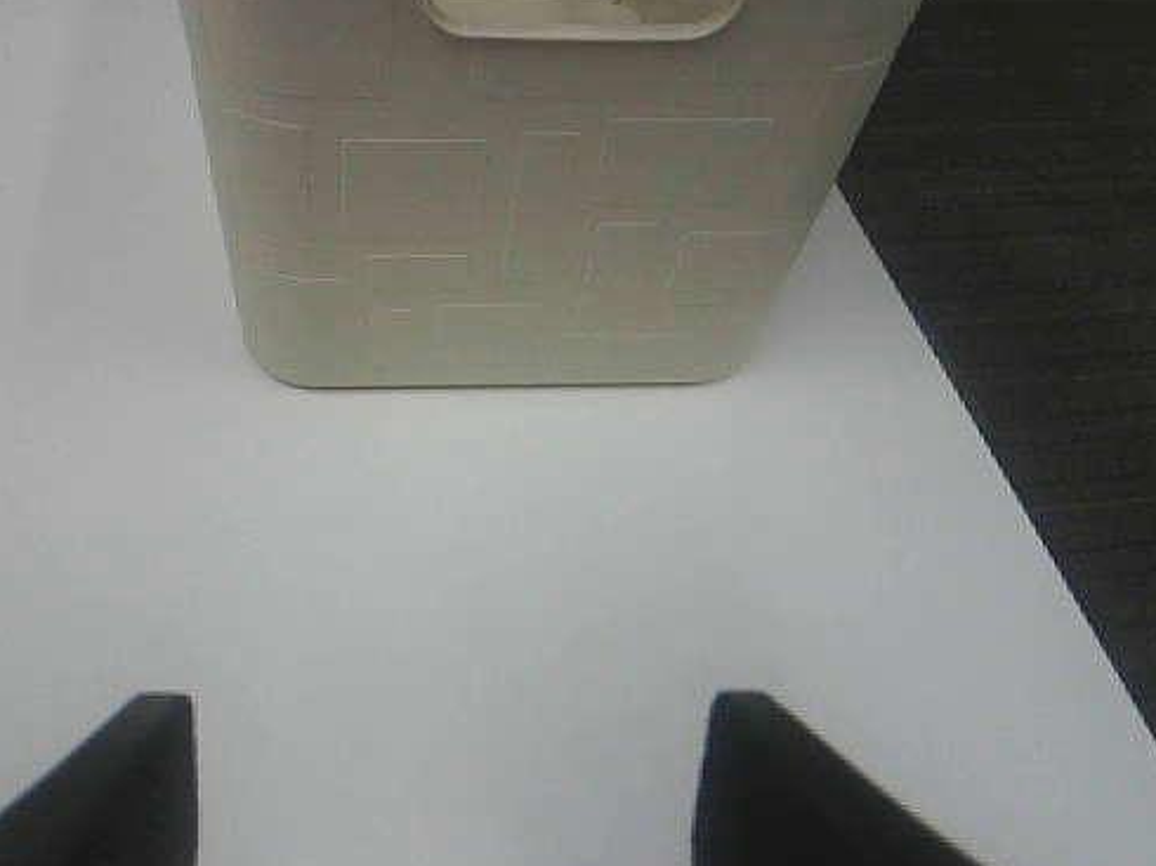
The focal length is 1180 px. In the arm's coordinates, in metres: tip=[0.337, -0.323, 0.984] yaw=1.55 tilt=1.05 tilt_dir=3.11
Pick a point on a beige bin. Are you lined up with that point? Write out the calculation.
Beige bin: pixel (555, 173)
Spot straight below the gripper: below the picture
Offset right in the picture ≈ 0.038 m
Offset up in the picture ≈ 0.236 m
Picture right, in the arm's axes = (cos(yaw), sin(yaw)) = (cos(1.55), sin(1.55)) = (0.021, 1.000)
Picture up, in the arm's axes = (-sin(yaw), cos(yaw)) = (-1.000, 0.021)
Move = offset right × picture right + offset up × picture up = 0.038 × (0.021, 1.000) + 0.236 × (-1.000, 0.021) = (-0.235, 0.043) m
New position = tip + move = (0.337, -0.323) + (-0.235, 0.043) = (0.102, -0.280) m
Distance to move = √((-0.235)² + 0.043²) = 0.239 m
Lined up (within 0.02 m)? 0.239 ≥ 0.02, so no
